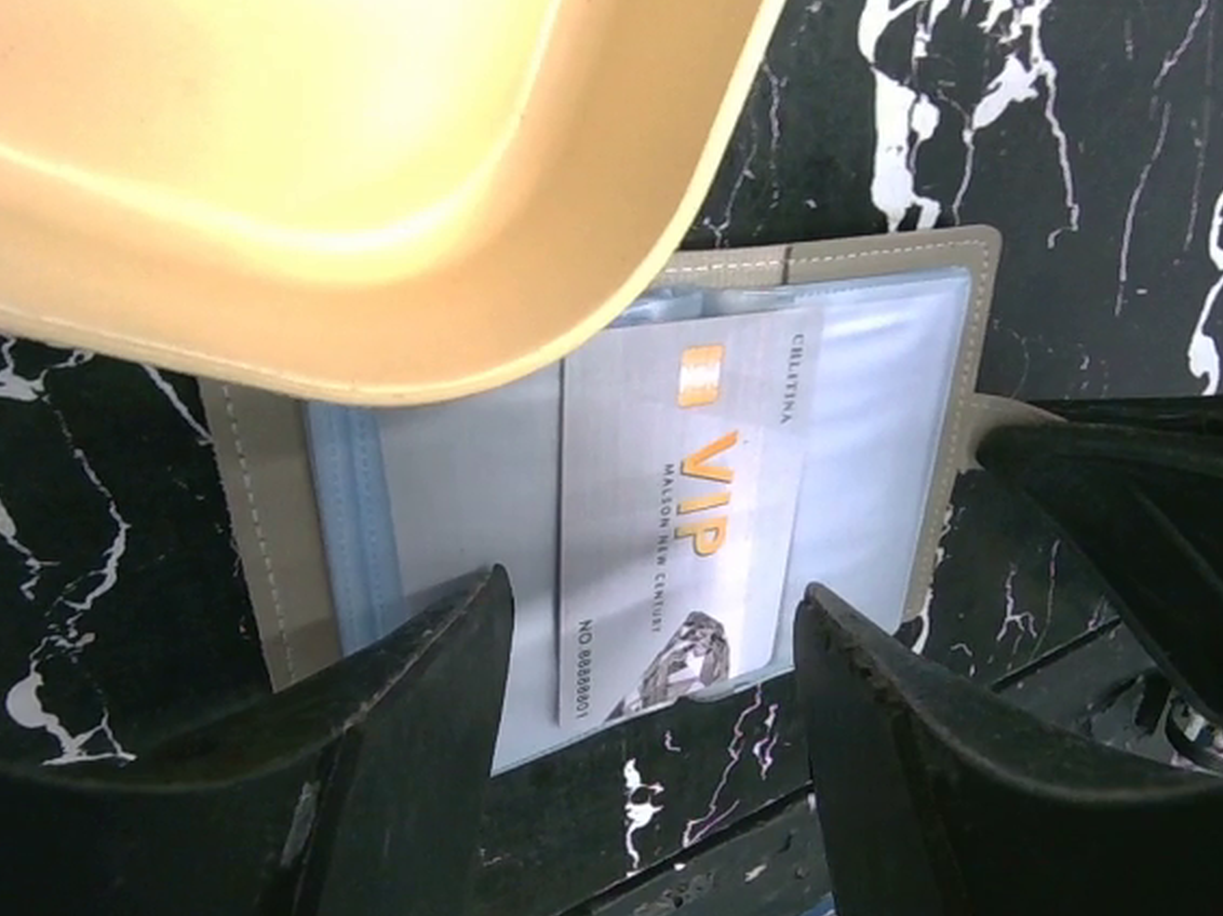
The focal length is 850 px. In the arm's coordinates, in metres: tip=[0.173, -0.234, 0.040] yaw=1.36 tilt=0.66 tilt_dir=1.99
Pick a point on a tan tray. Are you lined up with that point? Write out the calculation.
Tan tray: at (340, 182)
Going straight down, the gripper lands at: (611, 562)
Gap right in the picture: about -0.035 m
Gap up in the picture: about 0.070 m
Picture right, in the arm's axes = (cos(yaw), sin(yaw)) = (cos(1.36), sin(1.36)) = (0.209, 0.978)
Picture up, in the arm's axes = (-sin(yaw), cos(yaw)) = (-0.978, 0.209)
Move = gap right * picture right + gap up * picture up = -0.035 * (0.209, 0.978) + 0.070 * (-0.978, 0.209) = (-0.076, -0.020) m
New position = tip + move = (0.173, -0.234) + (-0.076, -0.020) = (0.097, -0.254) m
Distance to move = sqrt((-0.076)^2 + (-0.020)^2) = 0.079 m
Lined up (within 0.02 m)? 0.079 >= 0.02, so no
